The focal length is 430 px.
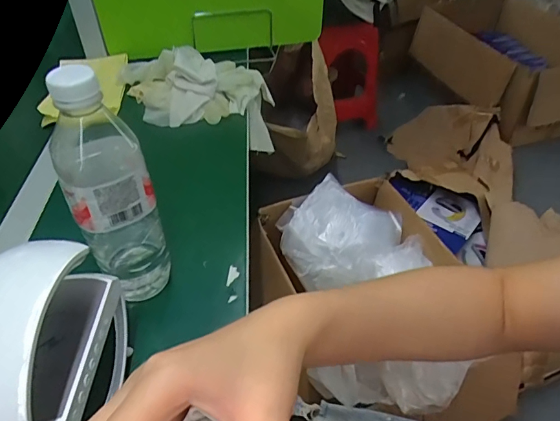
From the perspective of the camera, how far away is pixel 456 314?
0.32m

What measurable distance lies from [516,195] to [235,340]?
6.238ft

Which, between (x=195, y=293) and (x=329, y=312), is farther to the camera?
(x=195, y=293)

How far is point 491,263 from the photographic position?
121.0 centimetres

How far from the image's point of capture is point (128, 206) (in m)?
0.35

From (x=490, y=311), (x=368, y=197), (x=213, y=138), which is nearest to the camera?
(x=490, y=311)

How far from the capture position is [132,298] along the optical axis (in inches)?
16.74

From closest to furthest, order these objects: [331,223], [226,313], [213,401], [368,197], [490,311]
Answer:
[213,401] → [490,311] → [226,313] → [331,223] → [368,197]

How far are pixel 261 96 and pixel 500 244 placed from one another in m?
0.85

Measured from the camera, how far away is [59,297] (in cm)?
32.2

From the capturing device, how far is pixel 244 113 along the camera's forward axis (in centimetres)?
65.7

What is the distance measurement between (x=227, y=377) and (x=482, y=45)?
6.260ft

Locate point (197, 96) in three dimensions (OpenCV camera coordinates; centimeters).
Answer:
(-12.7, -17.6, 66.3)

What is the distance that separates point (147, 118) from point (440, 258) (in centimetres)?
78.9

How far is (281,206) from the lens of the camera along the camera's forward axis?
114.7 cm

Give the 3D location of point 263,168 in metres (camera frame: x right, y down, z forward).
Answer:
(-0.060, -0.151, 1.557)

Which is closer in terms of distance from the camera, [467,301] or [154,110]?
[467,301]

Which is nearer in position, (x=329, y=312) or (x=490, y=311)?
(x=329, y=312)

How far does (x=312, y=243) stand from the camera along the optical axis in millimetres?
1104

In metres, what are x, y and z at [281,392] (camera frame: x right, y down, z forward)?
(0.001, 0.084, 0.198)

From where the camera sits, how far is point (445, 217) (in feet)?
4.05

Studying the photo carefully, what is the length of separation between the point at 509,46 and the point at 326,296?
80.58 inches

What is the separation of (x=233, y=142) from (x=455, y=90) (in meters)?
1.80
